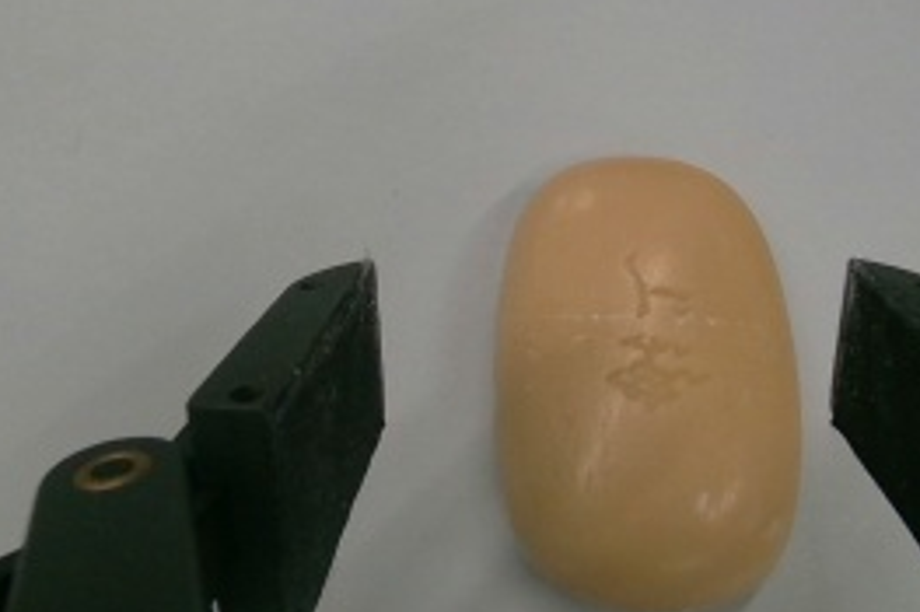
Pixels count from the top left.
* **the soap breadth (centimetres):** 6
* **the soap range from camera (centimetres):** 14
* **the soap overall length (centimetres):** 9
